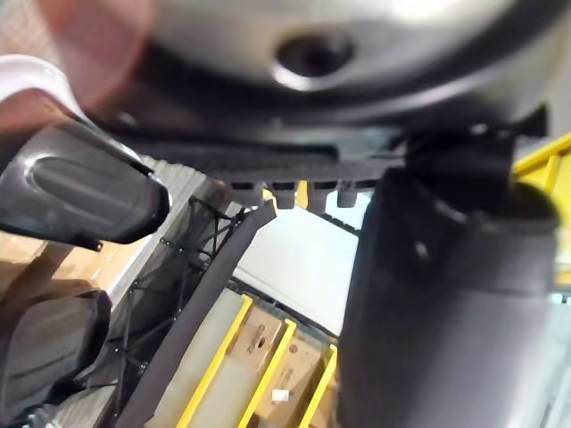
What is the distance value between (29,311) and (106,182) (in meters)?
0.189

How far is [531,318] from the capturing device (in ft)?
0.140

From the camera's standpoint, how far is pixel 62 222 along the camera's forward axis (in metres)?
0.335

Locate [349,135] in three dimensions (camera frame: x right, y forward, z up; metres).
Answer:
(0.010, 0.051, 0.019)

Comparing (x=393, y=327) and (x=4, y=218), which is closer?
(x=393, y=327)

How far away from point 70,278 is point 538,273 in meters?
0.536

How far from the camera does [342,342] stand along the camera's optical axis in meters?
0.068

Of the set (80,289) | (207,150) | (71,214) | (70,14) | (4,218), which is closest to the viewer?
(70,14)

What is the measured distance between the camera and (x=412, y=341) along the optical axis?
49mm

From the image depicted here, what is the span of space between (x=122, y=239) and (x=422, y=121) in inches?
20.45

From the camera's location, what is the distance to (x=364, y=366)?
58 millimetres

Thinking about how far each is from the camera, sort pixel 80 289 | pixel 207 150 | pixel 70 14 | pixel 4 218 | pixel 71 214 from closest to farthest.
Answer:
1. pixel 70 14
2. pixel 207 150
3. pixel 4 218
4. pixel 71 214
5. pixel 80 289

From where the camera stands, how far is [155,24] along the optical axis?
3.8 cm

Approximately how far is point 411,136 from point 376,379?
49mm

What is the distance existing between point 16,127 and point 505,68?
1.210 feet

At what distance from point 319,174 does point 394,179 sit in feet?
0.069

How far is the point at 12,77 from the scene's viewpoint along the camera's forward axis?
241 mm

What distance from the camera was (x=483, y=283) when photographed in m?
0.044

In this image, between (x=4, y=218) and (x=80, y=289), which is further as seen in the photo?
(x=80, y=289)

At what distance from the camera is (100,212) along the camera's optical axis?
0.384 metres

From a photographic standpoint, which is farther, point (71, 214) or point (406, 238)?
point (71, 214)

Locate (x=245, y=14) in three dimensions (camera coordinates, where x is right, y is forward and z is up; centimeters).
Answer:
(-0.7, 3.6, 3.0)

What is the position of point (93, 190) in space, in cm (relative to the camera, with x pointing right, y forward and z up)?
(-27.3, 35.4, 5.5)
